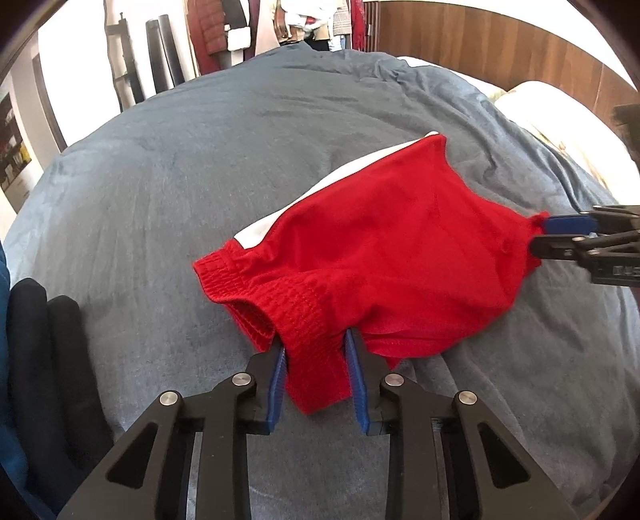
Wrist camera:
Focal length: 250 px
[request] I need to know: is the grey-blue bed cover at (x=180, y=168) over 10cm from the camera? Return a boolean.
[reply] True
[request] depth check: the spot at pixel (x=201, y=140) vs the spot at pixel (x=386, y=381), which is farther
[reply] The spot at pixel (x=201, y=140).
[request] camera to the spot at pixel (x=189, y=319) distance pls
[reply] Approx. 15.1cm.
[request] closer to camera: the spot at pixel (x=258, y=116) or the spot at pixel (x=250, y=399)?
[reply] The spot at pixel (x=250, y=399).
